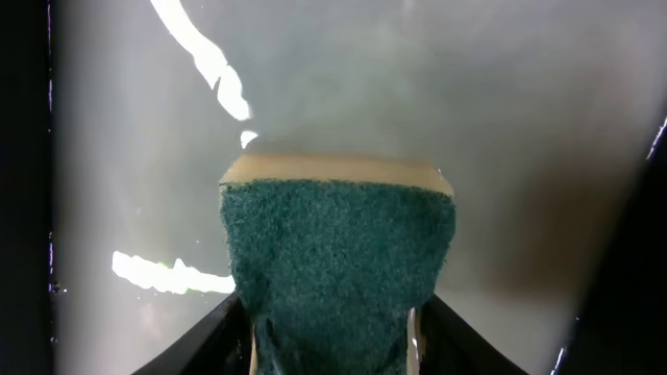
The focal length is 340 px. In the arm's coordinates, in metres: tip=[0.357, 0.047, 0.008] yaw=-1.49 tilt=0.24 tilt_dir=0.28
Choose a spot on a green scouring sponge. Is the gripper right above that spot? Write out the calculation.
Green scouring sponge: pixel (339, 223)
Spot straight below the gripper: (330, 308)
Gap right in the picture ~ 0.002 m
Gap up in the picture ~ 0.028 m
Picture right, in the arm's axes = (cos(yaw), sin(yaw)) = (cos(-1.49), sin(-1.49)) = (0.081, -0.997)
Picture up, in the arm's axes = (-sin(yaw), cos(yaw)) = (0.997, 0.081)
Move = gap right * picture right + gap up * picture up = 0.002 * (0.081, -0.997) + 0.028 * (0.997, 0.081) = (0.028, 0.000) m
Target = tip + move = (0.357, 0.047) + (0.028, 0.000) = (0.385, 0.047) m
Distance to move = sqrt(0.028**2 + 0.000**2) = 0.028 m
Lined up (within 0.02 m)? 0.028 >= 0.02, so no
